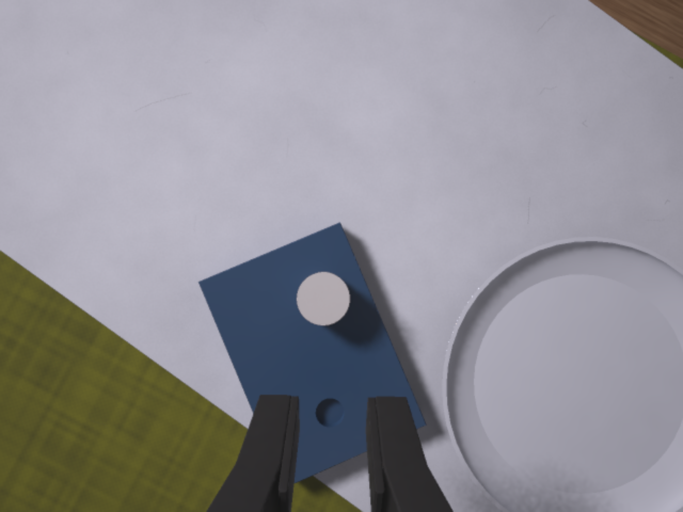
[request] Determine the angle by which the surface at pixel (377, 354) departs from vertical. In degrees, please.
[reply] 90°.
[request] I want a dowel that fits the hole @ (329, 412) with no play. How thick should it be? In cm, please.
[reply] 1.3 cm.
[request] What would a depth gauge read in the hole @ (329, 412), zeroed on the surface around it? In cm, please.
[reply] 0.5 cm.
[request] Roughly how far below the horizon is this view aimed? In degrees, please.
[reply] 88°.
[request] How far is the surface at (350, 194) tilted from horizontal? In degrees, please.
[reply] 0°.
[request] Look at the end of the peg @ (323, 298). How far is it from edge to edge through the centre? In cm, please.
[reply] 2.3 cm.
